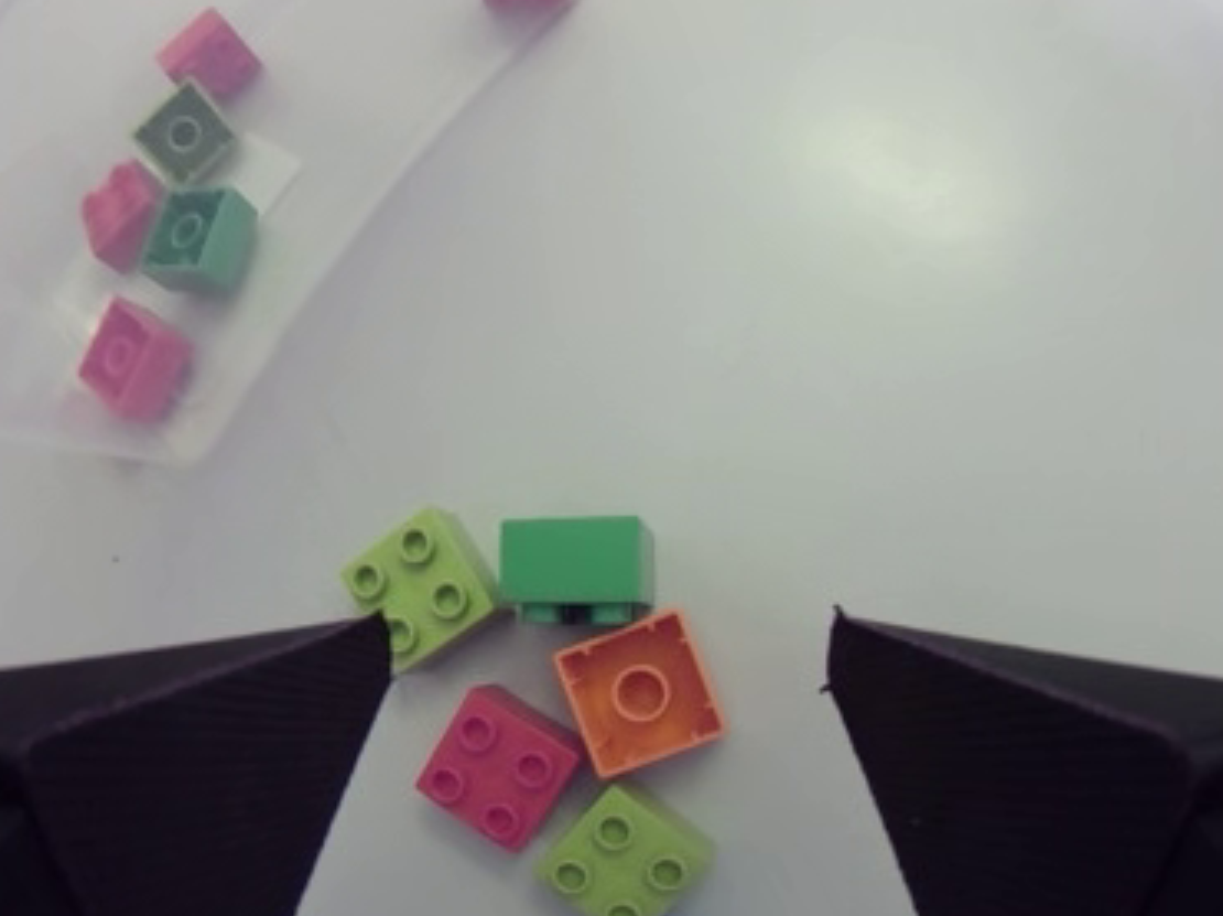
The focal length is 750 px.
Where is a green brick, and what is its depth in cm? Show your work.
Location: (576, 567)
Edges: (500, 570), (652, 570)
Size in the image = 652 - 500 = 152 px
Physical size: about 3.4 cm
Depth = focal length * physical size / size in the image = 750 * 3.4 / 152 = 16.8 cm
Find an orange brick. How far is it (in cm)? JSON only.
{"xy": [639, 689], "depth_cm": 16.4}
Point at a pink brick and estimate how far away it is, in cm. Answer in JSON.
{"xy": [497, 765], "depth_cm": 16.6}
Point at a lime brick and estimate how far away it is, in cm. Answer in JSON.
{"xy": [424, 577], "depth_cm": 17.9}
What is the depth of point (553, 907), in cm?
17.2
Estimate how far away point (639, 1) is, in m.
0.235
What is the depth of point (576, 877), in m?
0.157
